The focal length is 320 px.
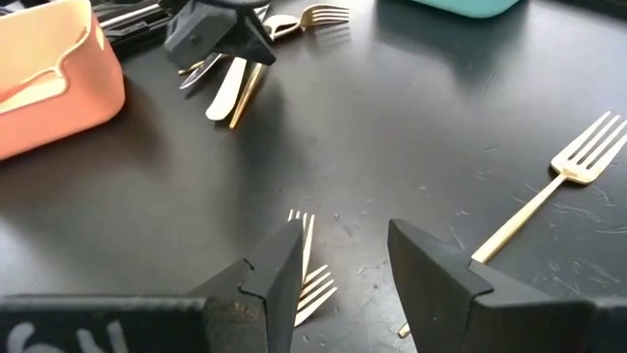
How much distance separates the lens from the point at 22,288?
8.69 inches

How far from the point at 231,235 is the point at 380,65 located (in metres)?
0.232

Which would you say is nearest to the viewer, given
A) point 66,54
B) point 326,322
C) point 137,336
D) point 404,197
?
point 137,336

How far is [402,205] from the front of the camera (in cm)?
22.5

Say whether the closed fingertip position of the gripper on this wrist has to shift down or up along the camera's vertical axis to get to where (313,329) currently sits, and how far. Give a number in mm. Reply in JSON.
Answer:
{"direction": "down", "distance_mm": 68}

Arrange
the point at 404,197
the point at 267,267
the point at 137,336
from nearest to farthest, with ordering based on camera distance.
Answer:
the point at 137,336 → the point at 267,267 → the point at 404,197

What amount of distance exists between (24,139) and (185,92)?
0.152 metres

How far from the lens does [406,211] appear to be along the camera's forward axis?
22.2 cm

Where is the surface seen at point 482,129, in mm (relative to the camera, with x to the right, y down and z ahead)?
(136, -39, 261)

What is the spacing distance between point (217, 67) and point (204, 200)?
0.192 m

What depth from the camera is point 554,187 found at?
8.49 inches

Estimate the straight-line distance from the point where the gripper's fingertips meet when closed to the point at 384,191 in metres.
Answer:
0.131

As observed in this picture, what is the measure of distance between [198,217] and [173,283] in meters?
0.052

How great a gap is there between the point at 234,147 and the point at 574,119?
0.936 feet

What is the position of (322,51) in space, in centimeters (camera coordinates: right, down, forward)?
(0.6, -14.5, 36.6)

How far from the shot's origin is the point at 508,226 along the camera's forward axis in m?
0.203

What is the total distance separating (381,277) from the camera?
0.641 feet

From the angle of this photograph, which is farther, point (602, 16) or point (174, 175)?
point (602, 16)

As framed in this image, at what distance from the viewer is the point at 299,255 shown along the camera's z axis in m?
0.090

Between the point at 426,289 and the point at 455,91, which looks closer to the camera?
the point at 426,289

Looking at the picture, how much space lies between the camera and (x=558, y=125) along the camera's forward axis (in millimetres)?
255

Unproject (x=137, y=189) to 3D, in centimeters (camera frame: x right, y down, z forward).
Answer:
(-15.2, 1.0, 26.6)

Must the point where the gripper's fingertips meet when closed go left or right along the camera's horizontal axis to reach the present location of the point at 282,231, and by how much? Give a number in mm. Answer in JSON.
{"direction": "left", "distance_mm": 21}

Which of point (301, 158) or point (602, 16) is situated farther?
point (602, 16)

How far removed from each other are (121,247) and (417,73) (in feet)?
0.995

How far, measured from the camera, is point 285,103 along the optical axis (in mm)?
314

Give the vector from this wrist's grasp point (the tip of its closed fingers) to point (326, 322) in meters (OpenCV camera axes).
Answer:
(-0.005, 0.065, 0.074)
